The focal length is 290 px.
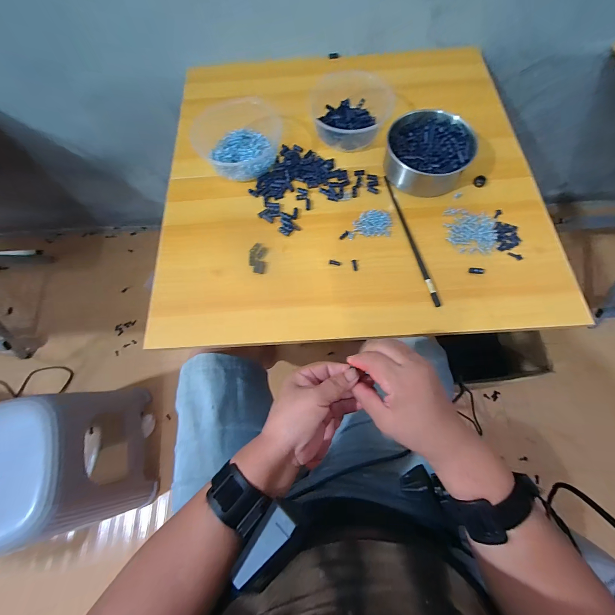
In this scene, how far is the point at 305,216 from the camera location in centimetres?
44.1

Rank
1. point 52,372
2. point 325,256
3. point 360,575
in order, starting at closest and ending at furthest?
point 360,575, point 325,256, point 52,372

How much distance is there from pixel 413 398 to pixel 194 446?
29.4cm

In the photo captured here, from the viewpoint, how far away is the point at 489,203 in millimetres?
435

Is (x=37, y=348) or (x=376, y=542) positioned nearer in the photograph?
(x=376, y=542)

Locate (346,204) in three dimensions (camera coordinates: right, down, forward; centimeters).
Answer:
(6.1, -15.9, 44.3)

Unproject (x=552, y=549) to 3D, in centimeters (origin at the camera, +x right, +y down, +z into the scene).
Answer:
(19.5, 19.2, 22.8)

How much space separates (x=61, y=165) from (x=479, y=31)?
3.502 feet

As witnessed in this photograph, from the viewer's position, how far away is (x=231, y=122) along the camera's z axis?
483mm

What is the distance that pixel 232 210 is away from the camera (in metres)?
0.445

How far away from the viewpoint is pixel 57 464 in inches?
21.22

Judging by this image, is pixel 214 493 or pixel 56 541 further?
pixel 56 541

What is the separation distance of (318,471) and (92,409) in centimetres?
51.9

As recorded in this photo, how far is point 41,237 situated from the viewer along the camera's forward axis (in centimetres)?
103.9

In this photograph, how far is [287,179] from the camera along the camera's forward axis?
460mm

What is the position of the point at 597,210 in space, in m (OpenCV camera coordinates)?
(0.915, -0.306, 0.906)

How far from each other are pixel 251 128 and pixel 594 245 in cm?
109.1

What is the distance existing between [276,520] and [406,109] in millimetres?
630

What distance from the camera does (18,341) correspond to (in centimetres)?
88.0

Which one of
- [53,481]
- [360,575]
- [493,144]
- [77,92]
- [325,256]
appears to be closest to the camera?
[360,575]

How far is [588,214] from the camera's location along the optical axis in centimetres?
92.2

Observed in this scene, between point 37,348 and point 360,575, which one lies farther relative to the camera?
point 37,348

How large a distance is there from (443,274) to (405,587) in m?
0.335
